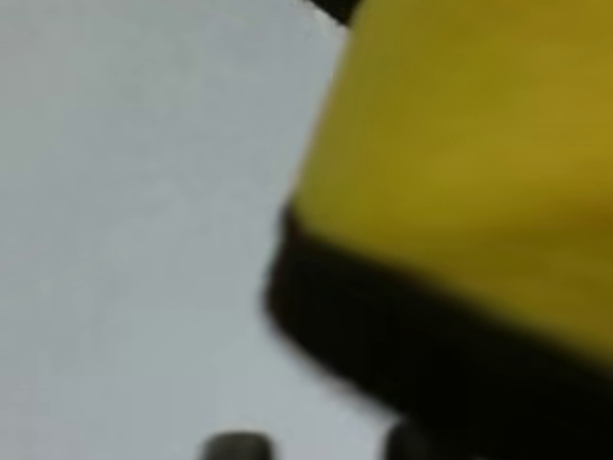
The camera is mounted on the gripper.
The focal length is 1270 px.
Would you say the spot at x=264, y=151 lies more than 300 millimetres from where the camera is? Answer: no
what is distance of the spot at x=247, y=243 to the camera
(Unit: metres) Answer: roughly 0.205 metres
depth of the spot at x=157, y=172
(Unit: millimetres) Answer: roughly 210 millimetres
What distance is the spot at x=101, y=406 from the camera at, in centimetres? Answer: roughly 22.4 centimetres
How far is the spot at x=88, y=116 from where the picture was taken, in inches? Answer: roughly 8.4 inches
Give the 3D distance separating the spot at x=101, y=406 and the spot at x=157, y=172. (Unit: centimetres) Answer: roughly 4.5 centimetres
